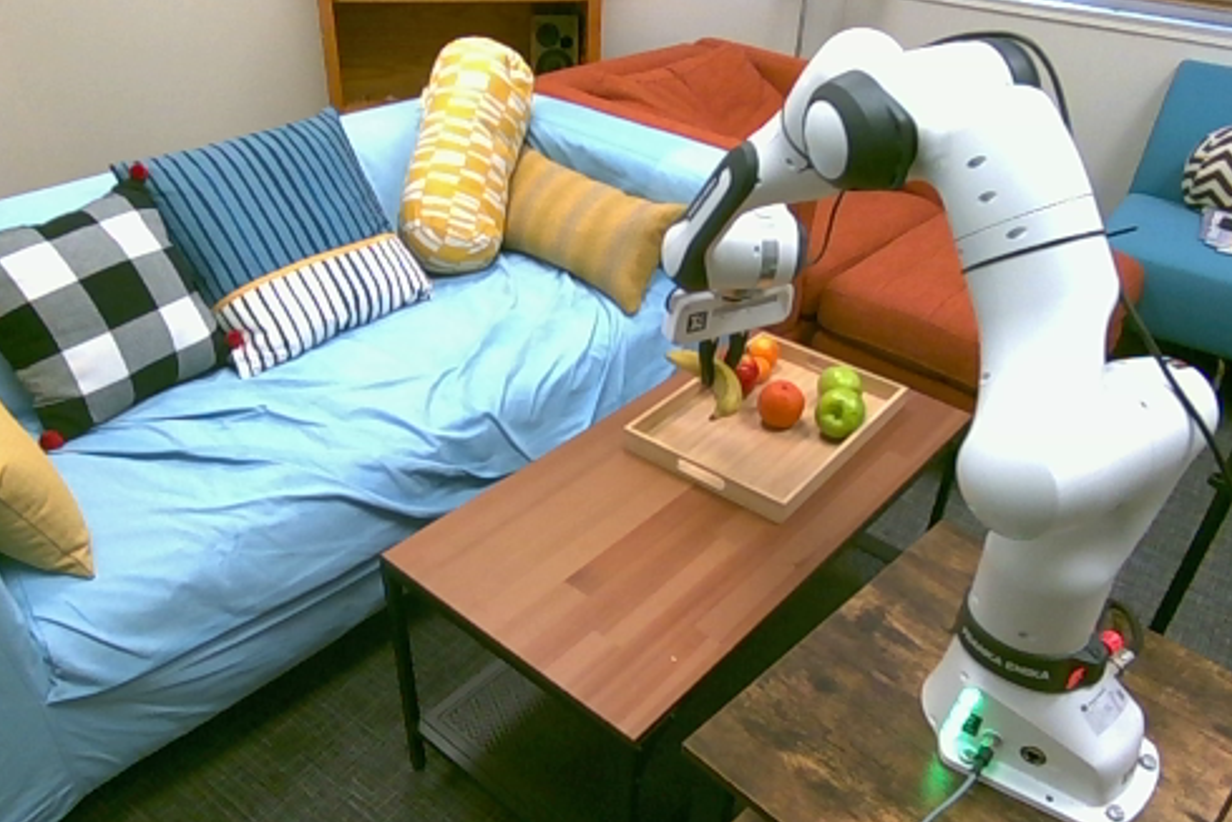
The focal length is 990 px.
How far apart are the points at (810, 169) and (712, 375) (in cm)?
48.6
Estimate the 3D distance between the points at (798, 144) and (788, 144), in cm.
1.5
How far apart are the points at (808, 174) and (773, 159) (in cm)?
4.2
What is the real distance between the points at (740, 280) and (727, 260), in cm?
3.6
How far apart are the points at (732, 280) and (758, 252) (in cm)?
4.5
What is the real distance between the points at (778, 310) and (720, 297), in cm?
11.3
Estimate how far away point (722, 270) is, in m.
1.21
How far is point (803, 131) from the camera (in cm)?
100.9
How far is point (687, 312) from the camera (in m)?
1.36
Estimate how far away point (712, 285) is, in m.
1.22
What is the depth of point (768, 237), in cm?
121.3
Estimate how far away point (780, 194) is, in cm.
106.4
